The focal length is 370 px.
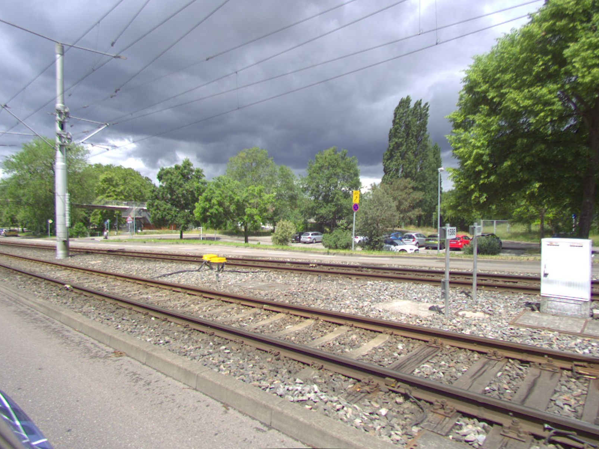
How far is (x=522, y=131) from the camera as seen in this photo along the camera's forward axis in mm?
14411

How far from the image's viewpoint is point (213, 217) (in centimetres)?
3751

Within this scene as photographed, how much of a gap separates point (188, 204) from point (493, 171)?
46.9 metres

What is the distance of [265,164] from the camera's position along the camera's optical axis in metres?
66.3

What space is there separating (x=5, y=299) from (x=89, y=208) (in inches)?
3049

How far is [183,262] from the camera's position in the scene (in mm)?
14873

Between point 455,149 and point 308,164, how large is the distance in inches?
1542

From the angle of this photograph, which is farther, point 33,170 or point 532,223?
point 33,170

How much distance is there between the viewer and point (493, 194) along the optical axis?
16203mm

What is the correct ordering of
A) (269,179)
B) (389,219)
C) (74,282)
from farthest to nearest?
(269,179), (389,219), (74,282)

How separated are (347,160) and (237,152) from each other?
2119cm

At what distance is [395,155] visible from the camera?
195 feet

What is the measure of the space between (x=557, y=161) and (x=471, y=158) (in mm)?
3126

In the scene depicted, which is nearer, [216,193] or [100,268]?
[100,268]

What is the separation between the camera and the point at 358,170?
53.6 meters

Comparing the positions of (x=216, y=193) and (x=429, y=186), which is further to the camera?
(x=429, y=186)

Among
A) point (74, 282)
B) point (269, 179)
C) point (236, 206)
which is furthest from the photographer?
point (269, 179)

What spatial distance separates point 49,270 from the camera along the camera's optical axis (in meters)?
14.5

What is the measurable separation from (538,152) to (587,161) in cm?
250

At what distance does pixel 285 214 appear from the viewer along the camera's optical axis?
6455 cm

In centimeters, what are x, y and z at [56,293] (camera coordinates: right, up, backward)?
(-568, -158, -882)

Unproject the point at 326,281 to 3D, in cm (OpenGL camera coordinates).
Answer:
(67, -138, -937)

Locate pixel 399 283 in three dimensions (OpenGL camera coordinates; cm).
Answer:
(238, -136, -886)
